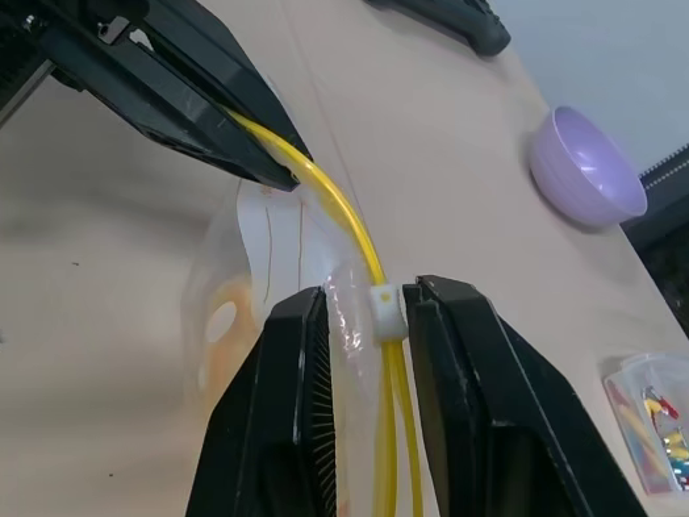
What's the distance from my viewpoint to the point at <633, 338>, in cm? The point at <633, 338> sits about 49.0 cm away.
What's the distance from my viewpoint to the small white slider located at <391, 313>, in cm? The small white slider located at <391, 313> sits about 9.6 cm away.
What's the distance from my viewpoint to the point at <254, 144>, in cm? The point at <254, 144> sits about 13.6 cm away.
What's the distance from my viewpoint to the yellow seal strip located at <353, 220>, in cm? The yellow seal strip located at <353, 220> sits about 11.9 cm away.
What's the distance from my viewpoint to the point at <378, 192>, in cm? The point at <378, 192> sits about 36.4 cm away.
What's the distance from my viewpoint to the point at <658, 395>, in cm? The point at <658, 395> sits about 44.3 cm away.
